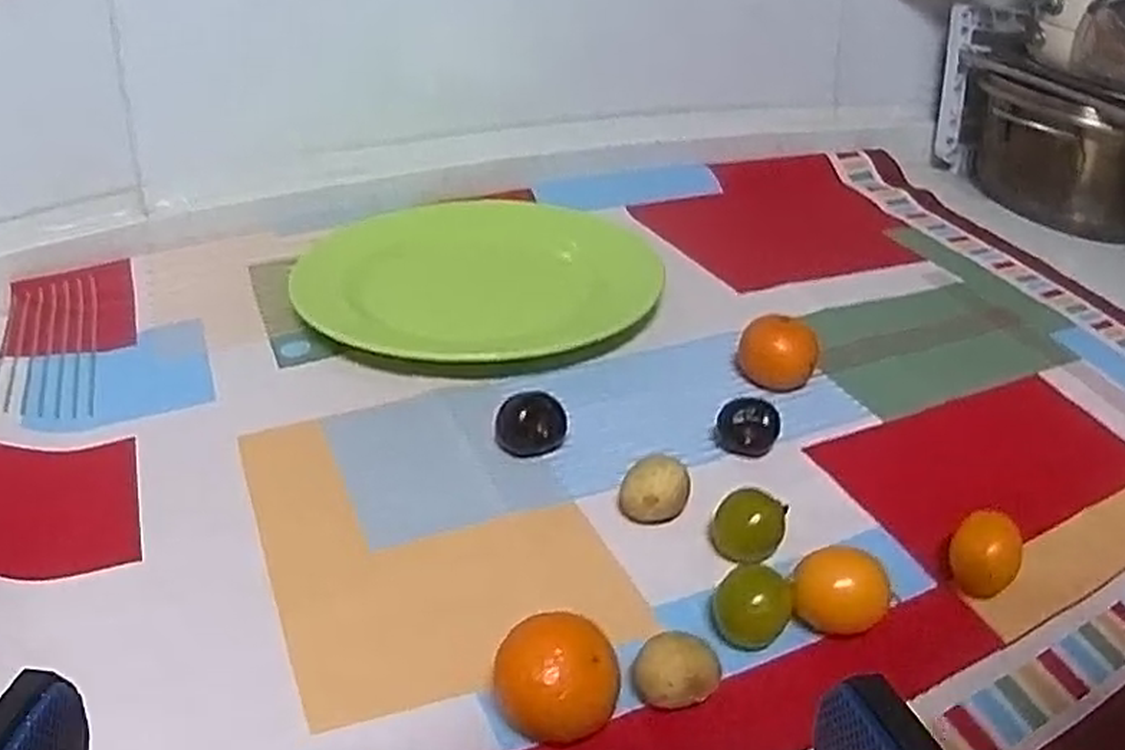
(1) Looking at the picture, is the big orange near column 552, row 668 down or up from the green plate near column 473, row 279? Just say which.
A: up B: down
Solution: B
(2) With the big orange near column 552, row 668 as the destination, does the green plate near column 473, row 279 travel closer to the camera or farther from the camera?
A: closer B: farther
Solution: A
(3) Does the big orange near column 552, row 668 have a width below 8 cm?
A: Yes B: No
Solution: A
